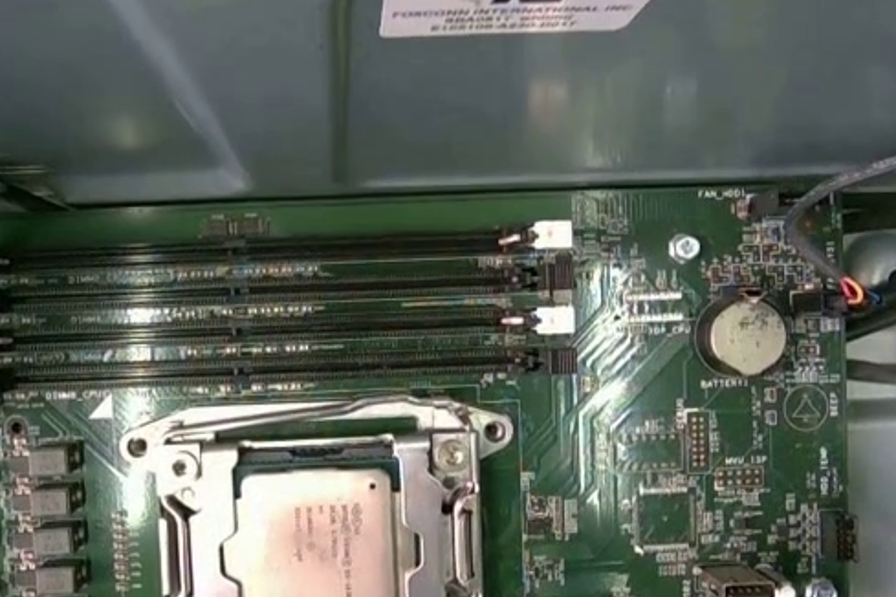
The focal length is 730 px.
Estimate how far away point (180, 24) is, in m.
0.084
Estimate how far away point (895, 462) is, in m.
0.209
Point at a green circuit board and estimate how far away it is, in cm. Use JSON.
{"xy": [645, 495], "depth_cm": 19.4}
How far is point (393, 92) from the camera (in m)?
0.111
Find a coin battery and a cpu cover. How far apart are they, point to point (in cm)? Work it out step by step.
Coin battery: at (741, 334), depth ~ 18.7 cm
Cpu cover: at (422, 513), depth ~ 18.5 cm
Difference across the image ~ 9.5 cm
Depth difference = 18.7 - 18.5 = 0.2 cm
Total distance = sqrt(difference across the image**2 + depth difference**2) = sqrt(9.5**2 + 0.2**2) = 9.5 cm
